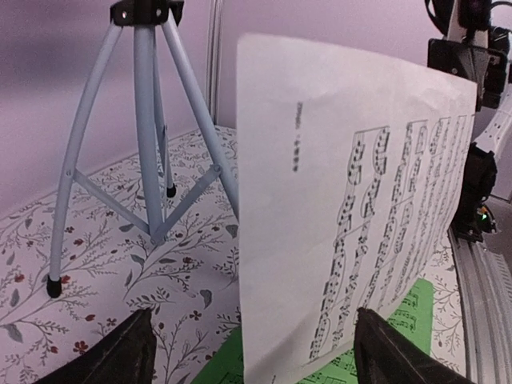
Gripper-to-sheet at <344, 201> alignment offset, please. 1.3 inches right, 1.7 inches up.
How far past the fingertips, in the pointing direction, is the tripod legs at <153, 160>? 7.8 inches.
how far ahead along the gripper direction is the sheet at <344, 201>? 0.8 inches.
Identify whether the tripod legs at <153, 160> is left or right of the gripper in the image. Left.
